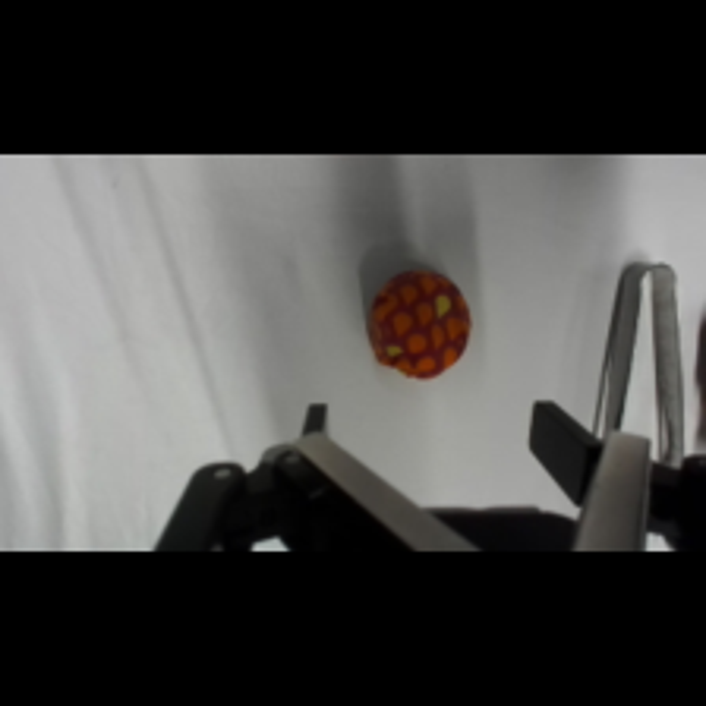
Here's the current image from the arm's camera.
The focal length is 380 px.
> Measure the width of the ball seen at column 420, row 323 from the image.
Roughly 0.06 metres
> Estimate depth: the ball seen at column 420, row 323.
Roughly 0.22 metres
